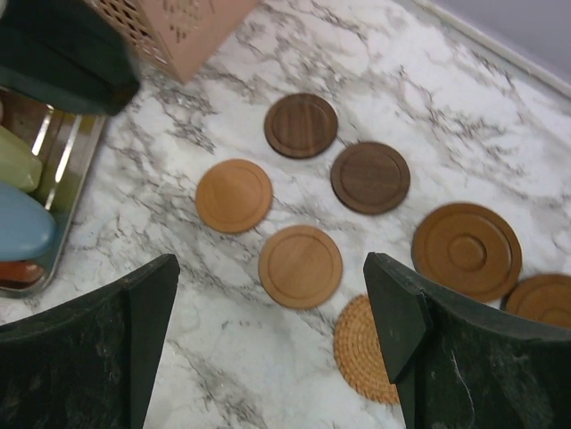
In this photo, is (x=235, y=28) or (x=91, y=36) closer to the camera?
(x=91, y=36)

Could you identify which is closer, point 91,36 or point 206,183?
point 91,36

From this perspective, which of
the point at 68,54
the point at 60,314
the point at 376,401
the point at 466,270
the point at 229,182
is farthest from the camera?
the point at 229,182

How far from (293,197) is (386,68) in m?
0.21

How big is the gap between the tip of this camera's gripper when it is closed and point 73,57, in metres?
0.20

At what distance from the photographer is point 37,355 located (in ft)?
0.21

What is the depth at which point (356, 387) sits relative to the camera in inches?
13.38

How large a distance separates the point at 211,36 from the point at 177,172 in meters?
0.18

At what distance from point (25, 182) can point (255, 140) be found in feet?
0.89

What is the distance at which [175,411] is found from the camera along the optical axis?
34.9cm

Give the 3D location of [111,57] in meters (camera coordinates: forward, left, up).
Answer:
(0.253, 0.127, 0.115)

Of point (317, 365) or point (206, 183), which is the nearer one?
point (317, 365)

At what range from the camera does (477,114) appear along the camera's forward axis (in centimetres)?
42.1

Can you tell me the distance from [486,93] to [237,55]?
32.1 centimetres

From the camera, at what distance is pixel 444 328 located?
0.08 meters

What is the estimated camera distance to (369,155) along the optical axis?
1.336 feet

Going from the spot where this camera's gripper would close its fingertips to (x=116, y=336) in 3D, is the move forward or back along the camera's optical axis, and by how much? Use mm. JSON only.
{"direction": "back", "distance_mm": 56}

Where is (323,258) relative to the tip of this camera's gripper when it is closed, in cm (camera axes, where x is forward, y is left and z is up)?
(22.8, -4.6, -2.7)

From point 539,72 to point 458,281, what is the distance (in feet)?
0.95

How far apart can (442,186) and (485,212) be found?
0.05m

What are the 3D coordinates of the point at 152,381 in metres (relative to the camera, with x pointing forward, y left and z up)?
(0.116, 0.045, -0.055)

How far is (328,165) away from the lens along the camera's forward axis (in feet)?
1.36

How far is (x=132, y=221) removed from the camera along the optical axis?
1.348 feet

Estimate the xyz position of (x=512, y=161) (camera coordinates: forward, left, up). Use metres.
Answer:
(0.401, -0.260, 0.063)

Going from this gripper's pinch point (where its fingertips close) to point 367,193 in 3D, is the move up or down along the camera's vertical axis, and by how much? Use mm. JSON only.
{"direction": "up", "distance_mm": 44}

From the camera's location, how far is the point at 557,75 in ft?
1.40

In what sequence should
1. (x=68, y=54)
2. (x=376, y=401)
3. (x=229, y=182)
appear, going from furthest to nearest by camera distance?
1. (x=229, y=182)
2. (x=376, y=401)
3. (x=68, y=54)
